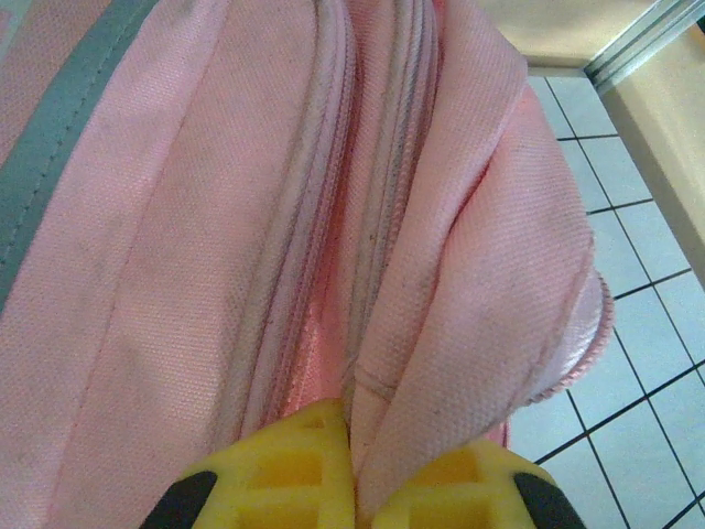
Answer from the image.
Estimate the camera's range to the spot at pixel (x=142, y=389). Roughly is fine. Spell it out.
ten centimetres
Along the viewing direction, how far away is the spot at pixel (x=478, y=455)? Roughly is fine. Spell it out.
seven centimetres
When you look at this photo, can you tell me which of the two, the spot at pixel (x=632, y=267) or the spot at pixel (x=650, y=418), is positioned farther away from the camera that took it?
the spot at pixel (x=632, y=267)
